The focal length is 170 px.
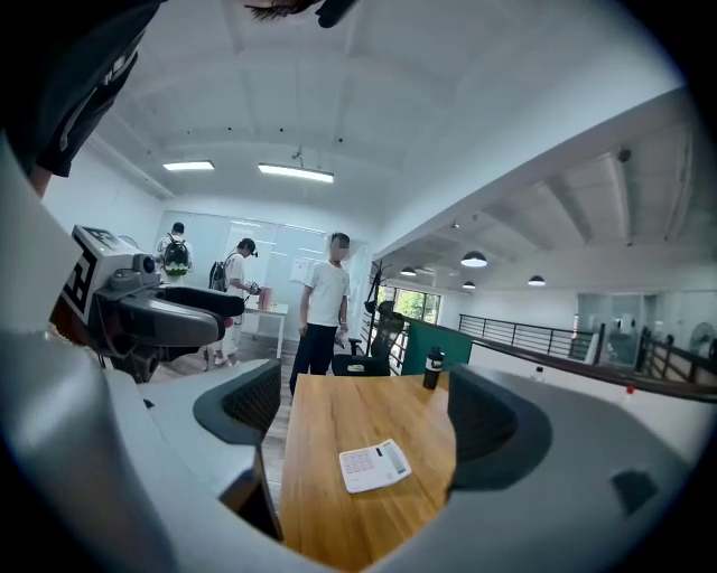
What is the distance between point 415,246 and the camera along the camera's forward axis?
18.335ft

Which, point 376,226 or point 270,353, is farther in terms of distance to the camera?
point 376,226

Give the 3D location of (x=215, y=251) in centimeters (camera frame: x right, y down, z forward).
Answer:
(-301.9, -62.9, 283.5)

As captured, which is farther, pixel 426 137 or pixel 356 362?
pixel 426 137

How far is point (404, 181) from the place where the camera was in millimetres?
2675

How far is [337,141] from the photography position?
2.440 m

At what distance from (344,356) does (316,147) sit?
10.954 ft

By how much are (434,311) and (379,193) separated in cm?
497.3

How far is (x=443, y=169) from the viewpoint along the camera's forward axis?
1.599m

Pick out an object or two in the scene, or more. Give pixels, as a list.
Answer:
- calculator [374,463]

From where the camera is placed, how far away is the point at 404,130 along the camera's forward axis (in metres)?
2.053

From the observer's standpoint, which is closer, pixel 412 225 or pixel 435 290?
pixel 412 225

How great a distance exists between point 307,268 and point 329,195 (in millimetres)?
1676

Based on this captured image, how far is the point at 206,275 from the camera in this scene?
9.056 feet

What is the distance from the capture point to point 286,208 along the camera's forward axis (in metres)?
3.251

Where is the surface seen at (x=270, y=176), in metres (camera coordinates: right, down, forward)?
(-1.976, -2.298, 3.069)

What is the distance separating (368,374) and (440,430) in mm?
1110

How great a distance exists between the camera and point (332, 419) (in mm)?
456
